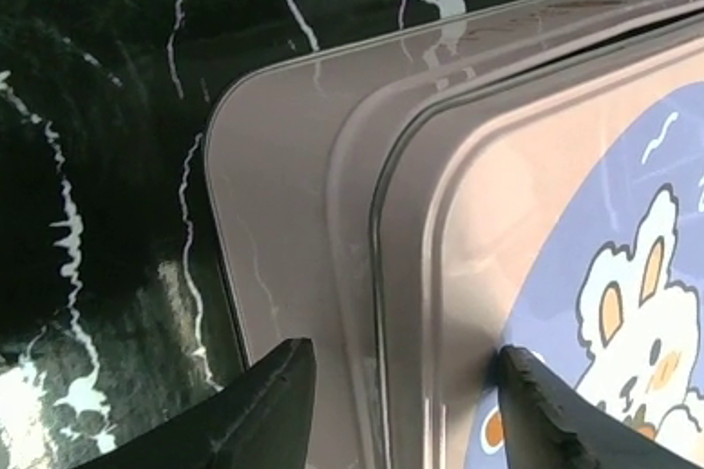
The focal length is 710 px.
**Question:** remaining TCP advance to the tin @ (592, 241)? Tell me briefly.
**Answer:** Roughly 28 millimetres ahead of the tips.

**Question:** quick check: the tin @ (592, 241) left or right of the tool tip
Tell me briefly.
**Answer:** Right!

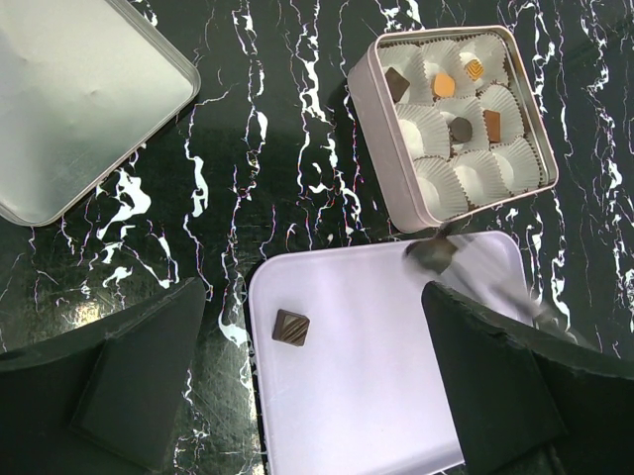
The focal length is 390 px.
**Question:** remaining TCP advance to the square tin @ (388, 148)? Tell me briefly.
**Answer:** Roughly 218 millimetres ahead of the tips.

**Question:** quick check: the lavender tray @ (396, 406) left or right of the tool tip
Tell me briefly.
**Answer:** Right!

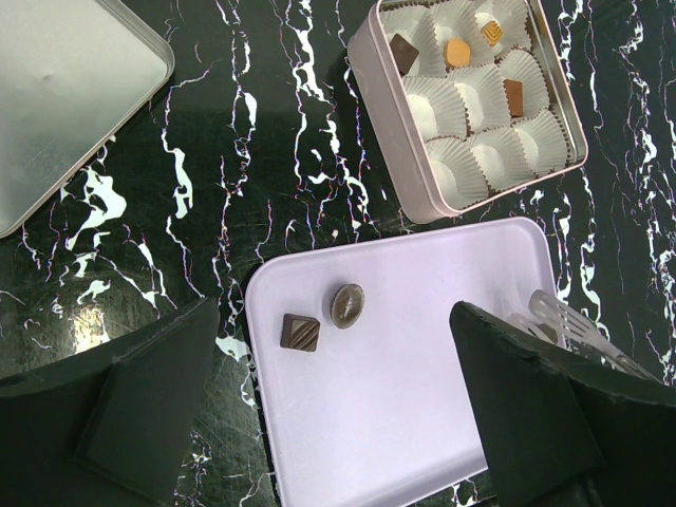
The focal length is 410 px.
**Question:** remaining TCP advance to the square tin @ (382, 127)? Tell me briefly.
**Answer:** Roughly 233 millimetres ahead of the tips.

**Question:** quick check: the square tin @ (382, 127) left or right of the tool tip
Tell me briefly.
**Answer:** Right!

